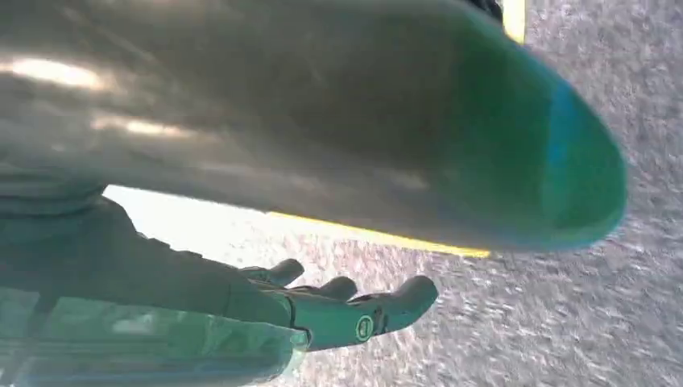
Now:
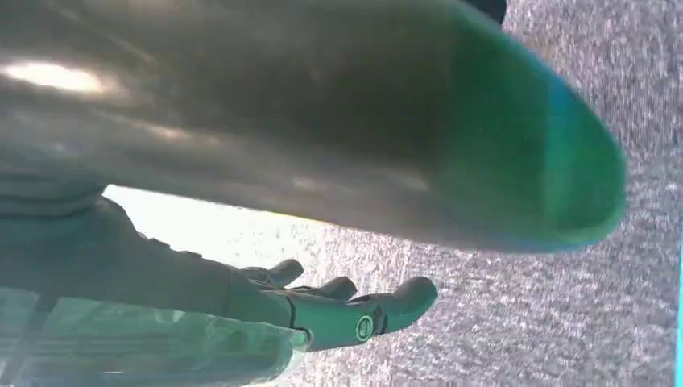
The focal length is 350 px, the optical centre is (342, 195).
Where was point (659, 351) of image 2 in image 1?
out of view
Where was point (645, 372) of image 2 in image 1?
out of view
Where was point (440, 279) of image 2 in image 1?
hidden
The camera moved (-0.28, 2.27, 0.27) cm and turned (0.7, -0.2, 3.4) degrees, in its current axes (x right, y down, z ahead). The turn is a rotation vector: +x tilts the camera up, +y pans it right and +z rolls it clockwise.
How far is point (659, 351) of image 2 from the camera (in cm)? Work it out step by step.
In image 1: out of view, so can't triangulate
Depth ≈ 20.4 cm
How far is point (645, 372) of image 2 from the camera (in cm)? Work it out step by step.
In image 1: out of view, so can't triangulate
Depth ≈ 20.6 cm
